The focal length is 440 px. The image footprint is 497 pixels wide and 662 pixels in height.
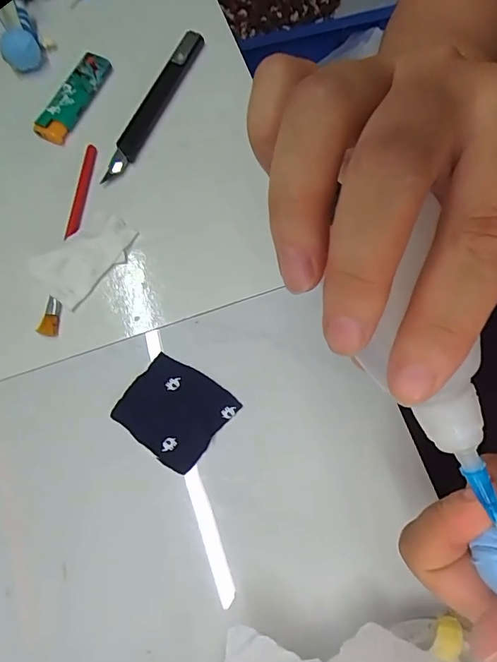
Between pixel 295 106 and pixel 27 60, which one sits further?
pixel 27 60

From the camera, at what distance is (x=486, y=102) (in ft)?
0.326

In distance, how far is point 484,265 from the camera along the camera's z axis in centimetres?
9.4

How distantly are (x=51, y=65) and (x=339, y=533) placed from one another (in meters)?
0.402

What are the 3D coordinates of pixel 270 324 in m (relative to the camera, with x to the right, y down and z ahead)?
(0.014, -0.004, 0.291)

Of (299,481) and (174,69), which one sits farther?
(174,69)

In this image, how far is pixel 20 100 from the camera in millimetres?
350

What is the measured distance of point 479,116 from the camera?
0.098 meters

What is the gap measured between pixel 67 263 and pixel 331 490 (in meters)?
0.220

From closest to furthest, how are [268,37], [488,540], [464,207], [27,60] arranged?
[464,207]
[488,540]
[27,60]
[268,37]

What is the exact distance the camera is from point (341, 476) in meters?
0.261

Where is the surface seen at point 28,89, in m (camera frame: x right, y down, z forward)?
(-0.174, -0.191, 0.349)

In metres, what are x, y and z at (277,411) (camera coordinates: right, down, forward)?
(0.018, 0.050, 0.273)

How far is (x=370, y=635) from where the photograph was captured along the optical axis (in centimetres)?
20.2

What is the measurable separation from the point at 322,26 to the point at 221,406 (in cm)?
71.8

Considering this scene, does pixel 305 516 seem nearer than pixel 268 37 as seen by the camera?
Yes

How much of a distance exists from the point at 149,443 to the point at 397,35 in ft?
0.905

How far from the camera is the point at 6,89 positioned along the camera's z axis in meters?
0.342

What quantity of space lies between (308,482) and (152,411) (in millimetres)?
104

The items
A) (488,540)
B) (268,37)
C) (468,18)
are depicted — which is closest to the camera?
(488,540)

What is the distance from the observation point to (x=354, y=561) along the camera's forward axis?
0.799 ft

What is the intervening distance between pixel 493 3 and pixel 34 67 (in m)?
0.314

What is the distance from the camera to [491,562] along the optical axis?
12.6 cm
